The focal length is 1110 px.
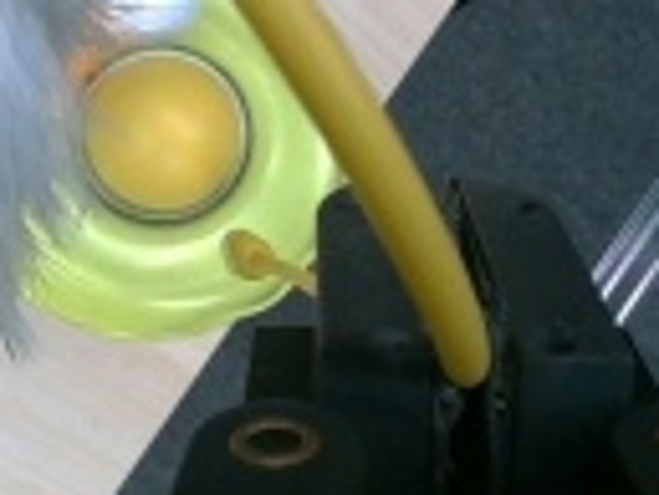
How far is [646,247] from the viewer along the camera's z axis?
139.6cm

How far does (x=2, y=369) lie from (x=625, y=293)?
3.398 feet

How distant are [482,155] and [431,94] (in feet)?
0.322

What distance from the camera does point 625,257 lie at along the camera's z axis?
1.387 metres

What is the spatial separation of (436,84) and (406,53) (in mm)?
733

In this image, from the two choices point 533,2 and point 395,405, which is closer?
point 395,405

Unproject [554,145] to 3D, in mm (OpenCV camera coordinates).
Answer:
(269, -123, 1327)

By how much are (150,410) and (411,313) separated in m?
0.459

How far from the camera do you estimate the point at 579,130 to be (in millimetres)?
1336

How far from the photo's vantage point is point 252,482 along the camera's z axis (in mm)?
70

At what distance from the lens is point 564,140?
1331mm

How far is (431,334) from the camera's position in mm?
84

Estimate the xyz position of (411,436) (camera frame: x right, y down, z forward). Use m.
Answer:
(0.006, 0.014, 0.083)

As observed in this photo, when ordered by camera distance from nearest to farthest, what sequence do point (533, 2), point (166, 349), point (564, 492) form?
point (564, 492) → point (166, 349) → point (533, 2)

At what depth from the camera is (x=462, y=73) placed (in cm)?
127.1

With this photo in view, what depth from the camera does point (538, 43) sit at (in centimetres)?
129.7

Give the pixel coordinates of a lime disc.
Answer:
(150,232)

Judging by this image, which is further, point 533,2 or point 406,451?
point 533,2
